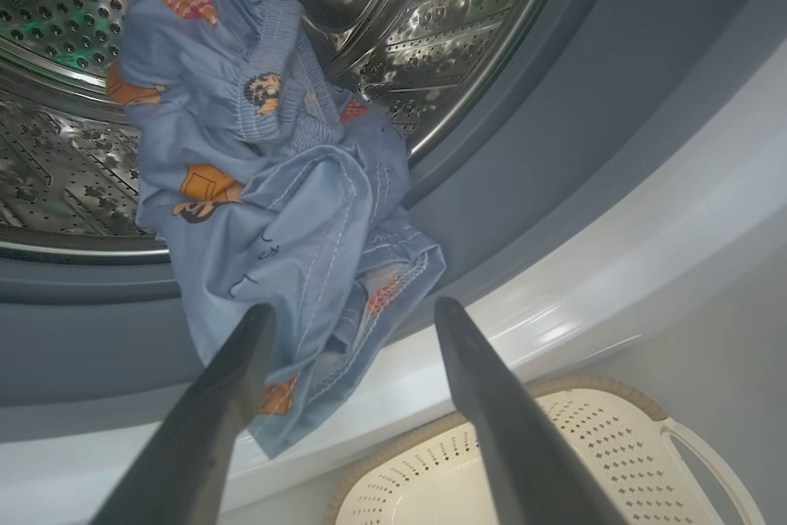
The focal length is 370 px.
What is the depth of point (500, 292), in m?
0.180
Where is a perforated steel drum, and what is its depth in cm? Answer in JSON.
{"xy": [11, 142], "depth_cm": 29.5}
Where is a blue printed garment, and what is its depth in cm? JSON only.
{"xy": [303, 242], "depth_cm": 13.6}
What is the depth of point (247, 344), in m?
0.088
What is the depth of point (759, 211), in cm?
15.1
